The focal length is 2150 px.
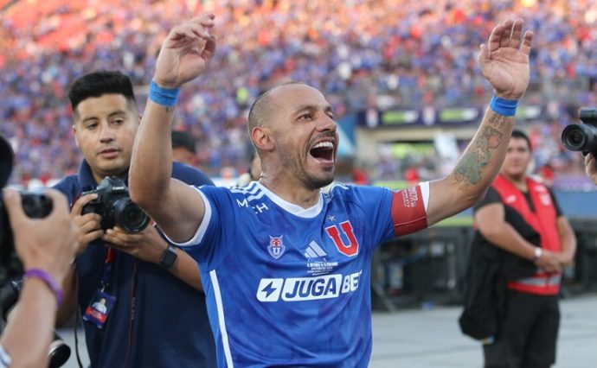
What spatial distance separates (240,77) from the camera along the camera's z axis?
75.7 metres

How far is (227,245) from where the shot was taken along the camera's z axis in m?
7.64

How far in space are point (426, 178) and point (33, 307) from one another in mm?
36464

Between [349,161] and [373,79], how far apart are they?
873 inches

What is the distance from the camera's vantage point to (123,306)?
865 centimetres

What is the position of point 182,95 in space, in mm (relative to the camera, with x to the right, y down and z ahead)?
(-3889, -2964, 71875)

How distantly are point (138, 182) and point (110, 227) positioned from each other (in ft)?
3.06

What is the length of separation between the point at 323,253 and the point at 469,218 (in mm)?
24194

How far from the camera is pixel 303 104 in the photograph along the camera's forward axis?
319 inches

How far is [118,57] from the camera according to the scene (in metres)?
77.9

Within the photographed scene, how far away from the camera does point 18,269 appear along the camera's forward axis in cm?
484

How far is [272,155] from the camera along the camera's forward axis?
26.8ft

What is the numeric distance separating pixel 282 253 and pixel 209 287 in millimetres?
299

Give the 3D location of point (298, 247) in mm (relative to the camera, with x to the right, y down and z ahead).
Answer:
(2, 226, 7637)

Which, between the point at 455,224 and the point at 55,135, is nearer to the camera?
the point at 455,224

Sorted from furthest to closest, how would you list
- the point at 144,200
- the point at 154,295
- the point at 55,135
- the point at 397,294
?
the point at 55,135 → the point at 397,294 → the point at 154,295 → the point at 144,200

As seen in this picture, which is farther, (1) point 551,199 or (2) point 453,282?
(2) point 453,282

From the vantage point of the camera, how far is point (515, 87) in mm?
8180

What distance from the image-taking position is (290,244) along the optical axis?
300 inches

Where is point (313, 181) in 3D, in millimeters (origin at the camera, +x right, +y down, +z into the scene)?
(56, -8, 7949)

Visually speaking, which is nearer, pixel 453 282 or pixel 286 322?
pixel 286 322

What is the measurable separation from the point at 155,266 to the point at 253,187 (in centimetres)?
84

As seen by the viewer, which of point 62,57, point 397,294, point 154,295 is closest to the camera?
point 154,295
